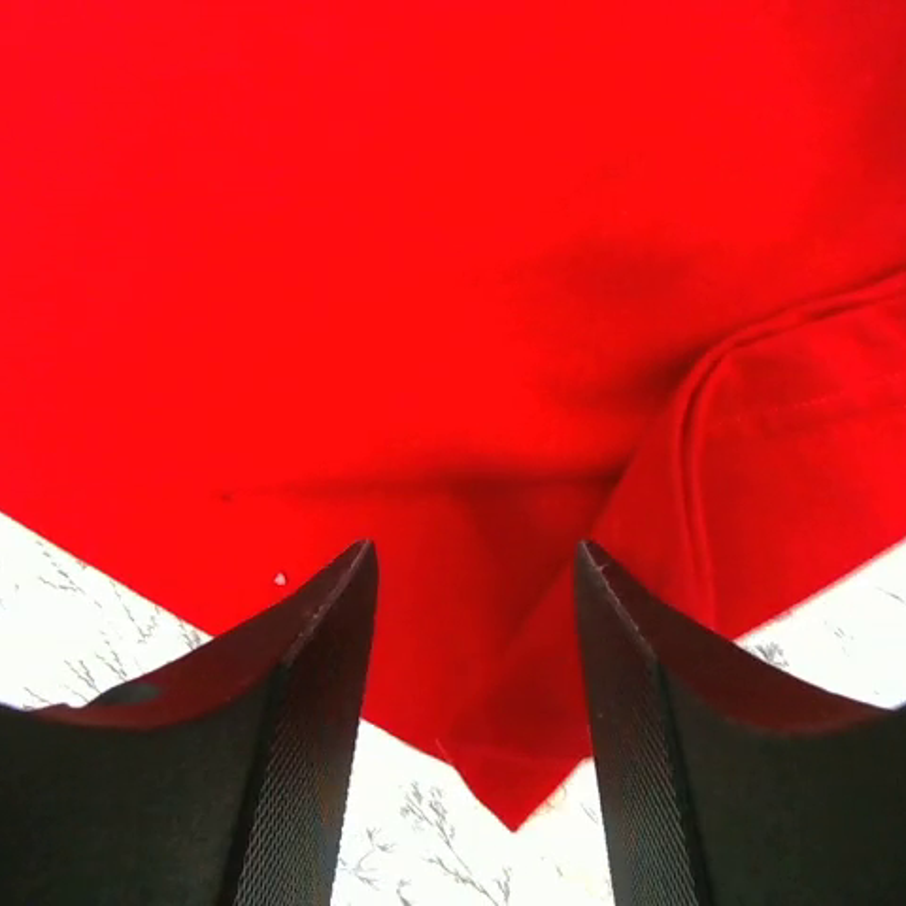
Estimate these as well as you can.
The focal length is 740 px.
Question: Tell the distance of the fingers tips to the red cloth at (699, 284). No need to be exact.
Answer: 3 in

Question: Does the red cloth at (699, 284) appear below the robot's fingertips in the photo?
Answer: no

